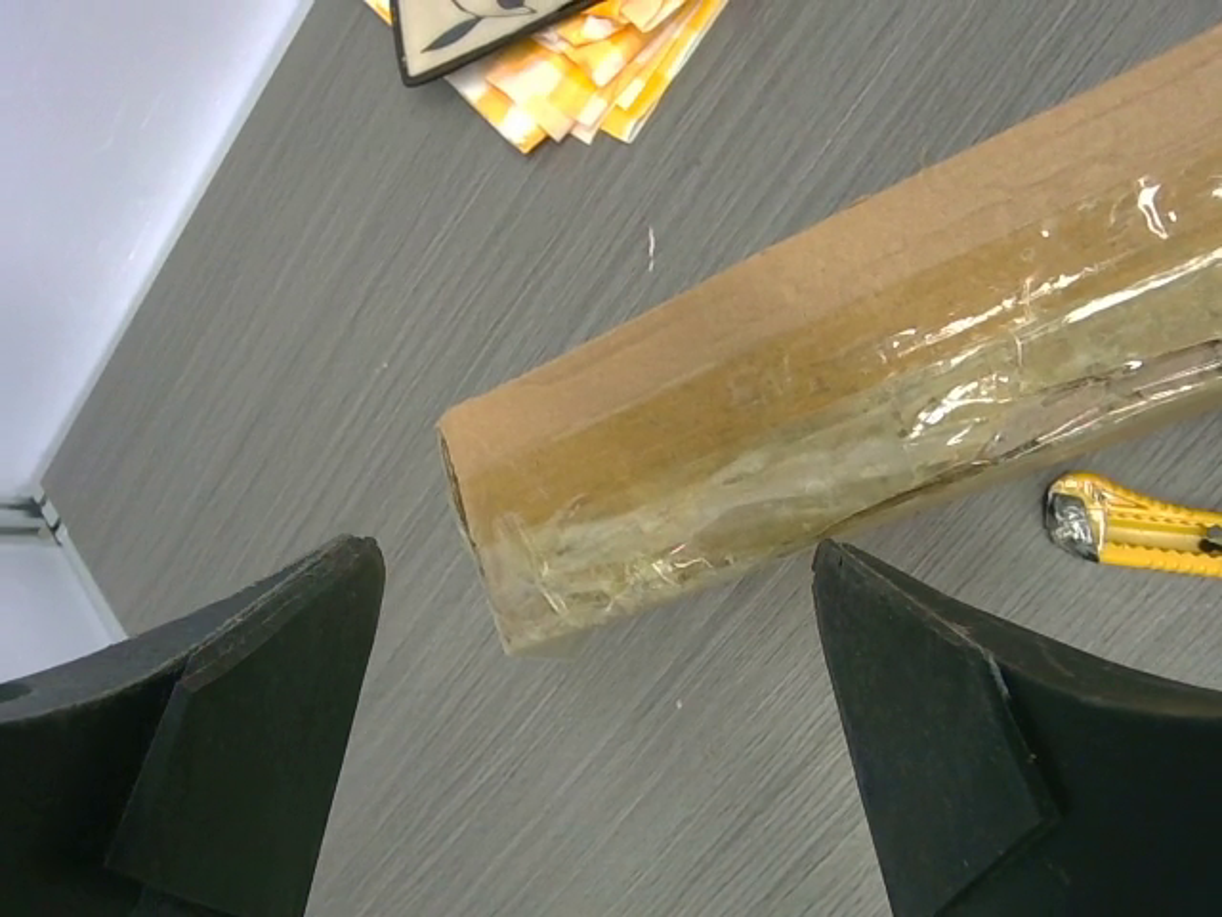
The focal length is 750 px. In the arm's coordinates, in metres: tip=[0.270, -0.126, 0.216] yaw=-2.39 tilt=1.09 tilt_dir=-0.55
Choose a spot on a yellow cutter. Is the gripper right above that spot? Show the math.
Yellow cutter: at (1100, 520)
Spot straight below the gripper: (634, 556)
Offset right in the image: about 0.110 m
Offset up in the image: about 0.014 m
Image right, in the arm's axes = (cos(yaw), sin(yaw)) = (cos(-2.39), sin(-2.39)) = (-0.731, -0.683)
Image up, in the arm's axes = (-sin(yaw), cos(yaw)) = (0.683, -0.731)
Move = offset right * image right + offset up * image up = 0.110 * (-0.731, -0.683) + 0.014 * (0.683, -0.731) = (-0.071, -0.085) m
New position = tip + move = (0.270, -0.126) + (-0.071, -0.085) = (0.199, -0.211) m
Distance to move = sqrt((-0.071)^2 + (-0.085)^2) = 0.111 m
Lined up (within 0.02 m)? 0.111 >= 0.02, so no
